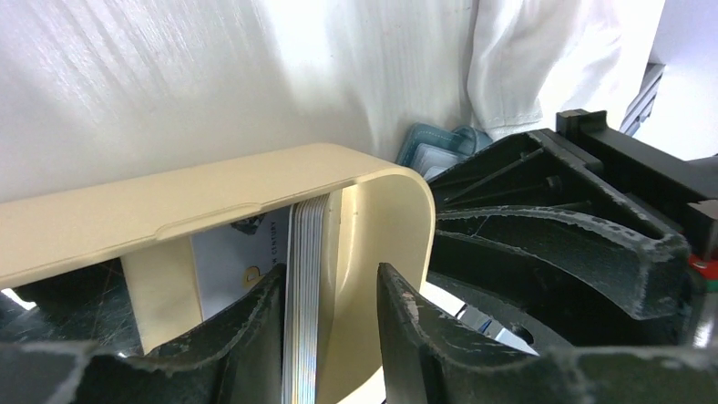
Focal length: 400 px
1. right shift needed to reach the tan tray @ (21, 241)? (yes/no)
No.
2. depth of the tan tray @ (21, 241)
Somewhere near 0.078 m.
